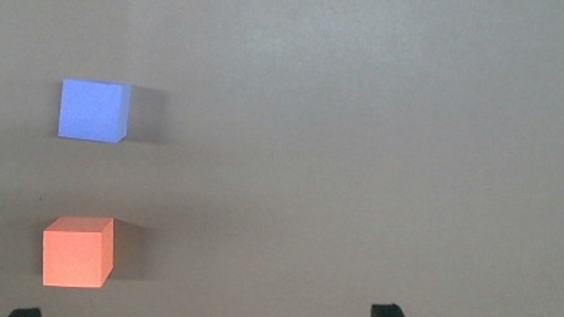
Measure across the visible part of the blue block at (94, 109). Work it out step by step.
Physical span ≈ 5.9 cm
Edges: (91, 139), (97, 82)
Span in the image = √((97 − 91)² + (139 − 82)²) = 57 px
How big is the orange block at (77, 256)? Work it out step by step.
Physical span ≈ 7.5 cm
Edges: (77, 286), (79, 217)
Span in the image = √((79 − 77)² + (286 − 217)²) = 69 px
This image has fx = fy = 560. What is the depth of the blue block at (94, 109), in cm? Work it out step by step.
Depth = focal length × physical span / span in the image = 560 × 5.9 / 57 = 58.0 cm
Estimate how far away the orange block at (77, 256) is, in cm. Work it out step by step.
Depth = focal length × physical span / span in the image = 560 × 7.5 / 69 = 60.9 cm
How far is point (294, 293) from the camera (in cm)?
65.3
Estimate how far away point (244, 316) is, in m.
0.655
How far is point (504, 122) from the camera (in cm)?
63.5
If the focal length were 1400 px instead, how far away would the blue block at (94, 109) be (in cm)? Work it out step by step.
Depth = focal length × physical span / span in the image = 1400 × 5.9 / 57 = 144.9 cm
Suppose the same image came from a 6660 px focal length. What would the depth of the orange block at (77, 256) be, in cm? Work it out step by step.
Depth = focal length × physical span / span in the image = 6660 × 7.5 / 69 = 723.9 cm
